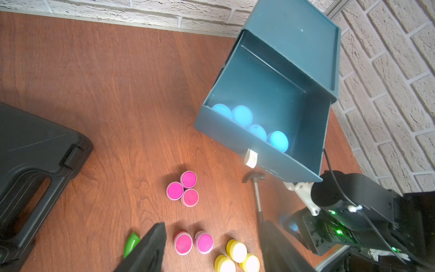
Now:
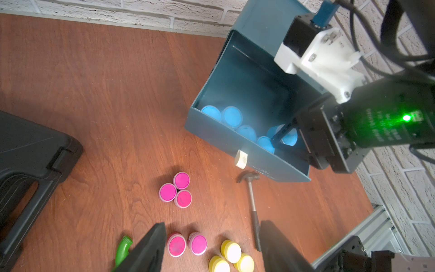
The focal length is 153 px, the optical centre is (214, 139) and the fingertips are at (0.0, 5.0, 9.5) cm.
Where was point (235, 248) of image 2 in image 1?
[241, 247]
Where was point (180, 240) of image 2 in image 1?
[187, 239]
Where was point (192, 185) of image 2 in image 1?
[199, 184]
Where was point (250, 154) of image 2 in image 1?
[260, 153]
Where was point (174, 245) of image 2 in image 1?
[180, 243]
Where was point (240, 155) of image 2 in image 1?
[250, 154]
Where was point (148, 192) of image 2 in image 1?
[156, 190]
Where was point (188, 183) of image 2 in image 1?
[195, 182]
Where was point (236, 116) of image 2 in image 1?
[246, 116]
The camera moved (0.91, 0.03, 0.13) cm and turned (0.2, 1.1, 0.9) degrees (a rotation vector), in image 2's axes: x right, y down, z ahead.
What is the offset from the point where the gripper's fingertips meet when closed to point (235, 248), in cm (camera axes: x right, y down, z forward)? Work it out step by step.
Same point in image 1: (241, 247)
Lens distortion: small
With the camera's turn undone = (241, 247) rotated by (-0.2, -1.1, -0.9) degrees = (240, 247)
Parallax in x = 240 - 235 = 5 px, too small to triangulate
Estimated depth ≈ 31.0 cm
Right of the camera ≈ 4.3 cm
Down from the camera ≈ 20.7 cm
Offset = (right, down, depth) - fingertips = (4.3, 20.7, 31.0) - (0.0, 5.0, 9.5) = (4.3, 15.7, 21.5) cm
Is that point where the fingertips would close? no
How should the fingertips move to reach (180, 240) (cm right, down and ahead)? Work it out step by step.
Same point in image 1: (187, 239)
Lens distortion: small
With the camera's turn undone = (187, 239) rotated by (-0.2, -1.1, -0.9) degrees = (185, 241)
Parallax in x = 185 - 180 = 5 px, too small to triangulate
Estimated depth ≈ 28.3 cm
Right of the camera ≈ -6.2 cm
Down from the camera ≈ 17.6 cm
Offset = (right, down, depth) - fingertips = (-6.2, 17.6, 28.3) - (0.0, 5.0, 9.5) = (-6.2, 12.6, 18.8) cm
Is that point where the fingertips would close? no
